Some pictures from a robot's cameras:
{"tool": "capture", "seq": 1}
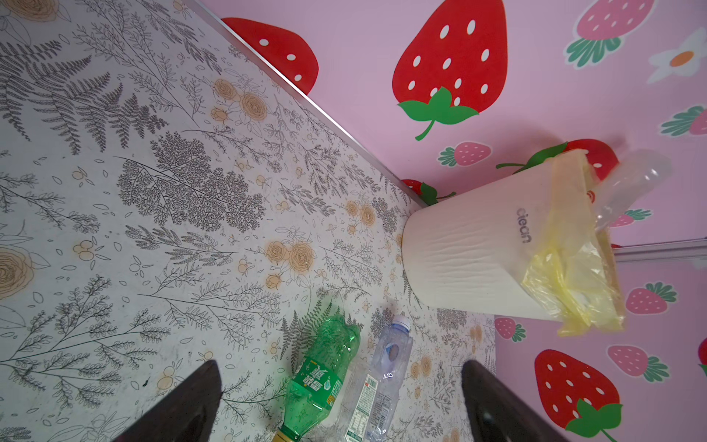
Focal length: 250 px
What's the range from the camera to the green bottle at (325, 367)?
310 mm
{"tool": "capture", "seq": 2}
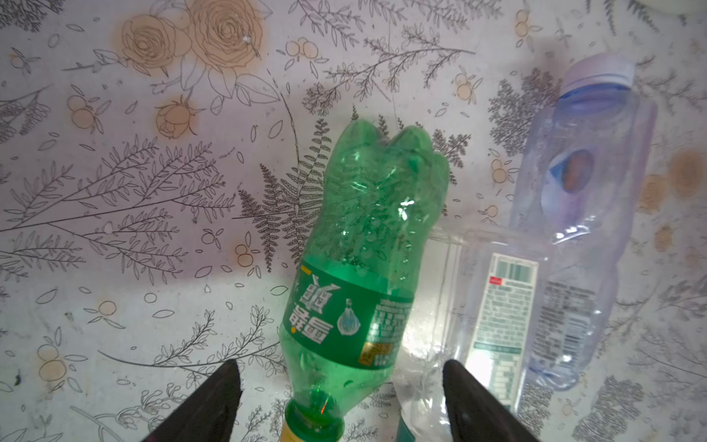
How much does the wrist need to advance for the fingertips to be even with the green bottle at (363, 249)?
30 mm
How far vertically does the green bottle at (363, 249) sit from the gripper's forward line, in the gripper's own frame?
up: 34 mm
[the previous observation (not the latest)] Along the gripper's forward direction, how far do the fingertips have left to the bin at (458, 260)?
308 mm
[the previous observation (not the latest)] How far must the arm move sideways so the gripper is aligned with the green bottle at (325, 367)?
left: 20 mm
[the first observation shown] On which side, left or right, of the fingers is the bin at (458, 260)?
right
